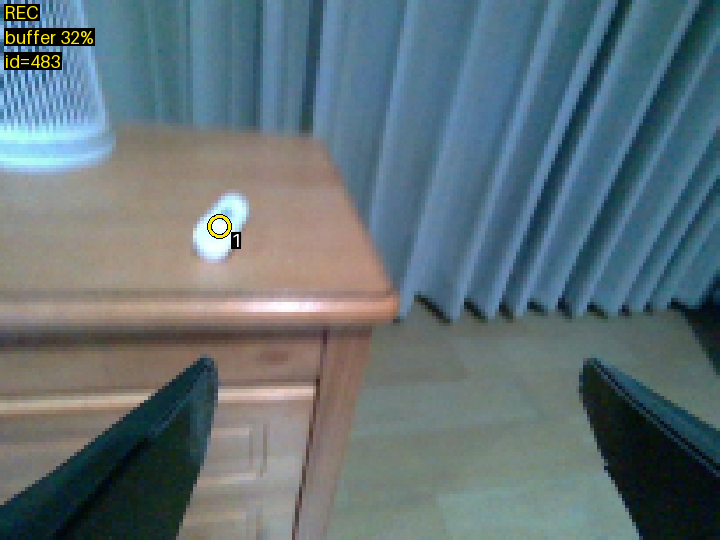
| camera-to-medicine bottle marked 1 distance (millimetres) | 332 |
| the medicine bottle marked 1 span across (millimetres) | 30 |
